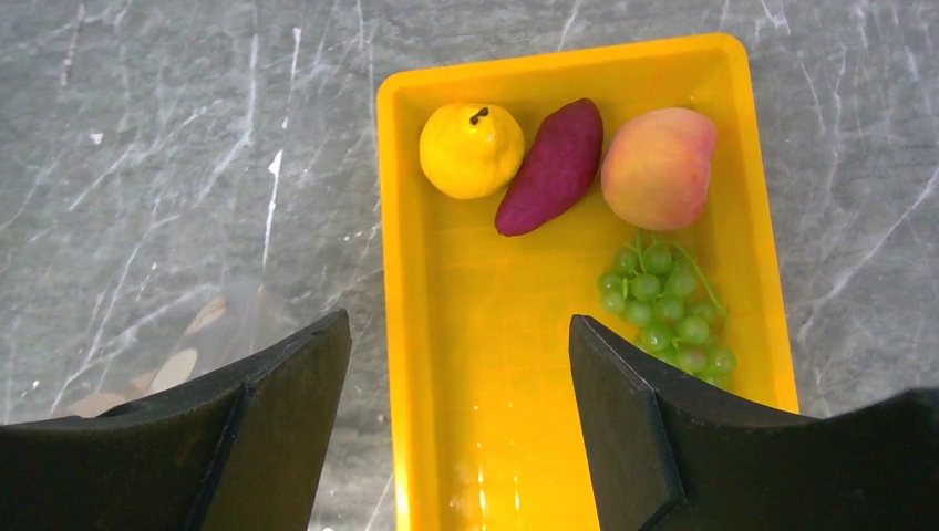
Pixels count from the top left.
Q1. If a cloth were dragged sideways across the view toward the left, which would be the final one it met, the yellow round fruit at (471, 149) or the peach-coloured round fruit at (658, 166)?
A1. the yellow round fruit

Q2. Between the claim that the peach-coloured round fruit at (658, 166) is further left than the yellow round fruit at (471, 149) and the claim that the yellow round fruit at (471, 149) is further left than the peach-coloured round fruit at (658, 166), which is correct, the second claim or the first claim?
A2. the second claim

